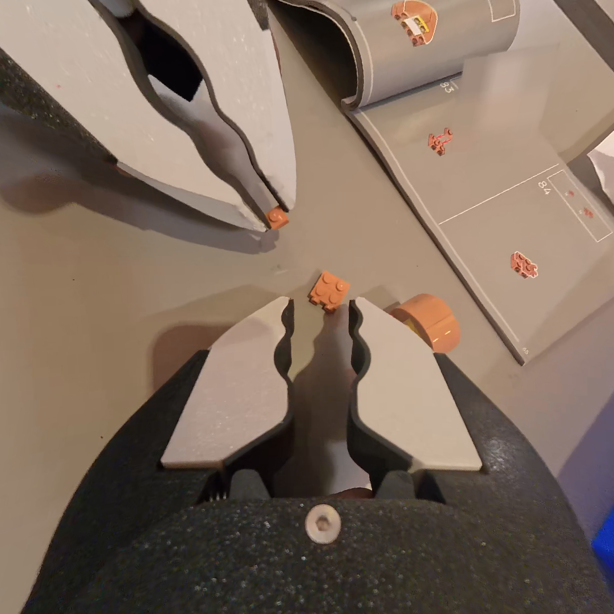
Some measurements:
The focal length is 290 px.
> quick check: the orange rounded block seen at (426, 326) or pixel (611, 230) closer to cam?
the orange rounded block seen at (426, 326)
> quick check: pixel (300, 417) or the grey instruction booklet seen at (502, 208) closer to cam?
pixel (300, 417)
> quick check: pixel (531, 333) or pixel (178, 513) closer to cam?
pixel (178, 513)
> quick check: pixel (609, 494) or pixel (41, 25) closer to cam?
pixel (41, 25)
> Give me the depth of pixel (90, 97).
9.4 centimeters
